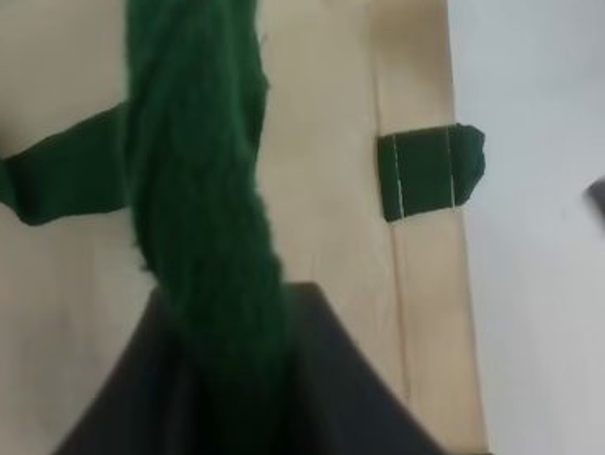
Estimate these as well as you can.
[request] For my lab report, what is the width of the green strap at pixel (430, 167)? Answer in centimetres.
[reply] 3.6 centimetres, roughly.
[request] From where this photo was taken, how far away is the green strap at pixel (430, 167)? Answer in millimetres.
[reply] Close to 463 millimetres.
